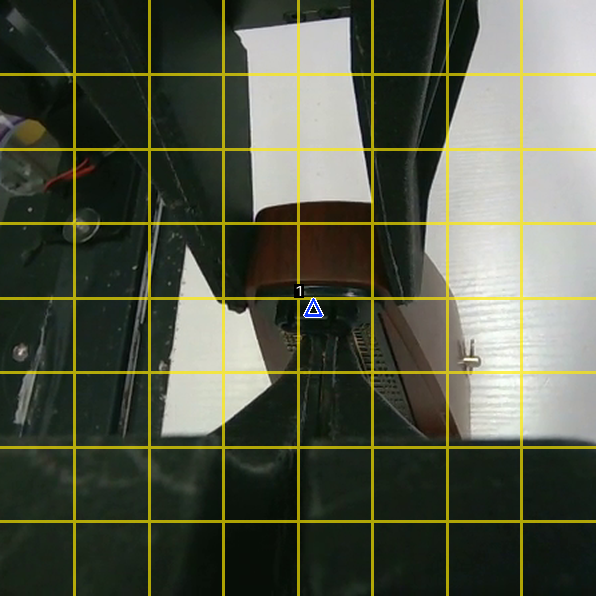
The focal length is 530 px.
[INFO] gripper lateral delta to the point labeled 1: 3mm left.
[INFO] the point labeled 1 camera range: 132mm.
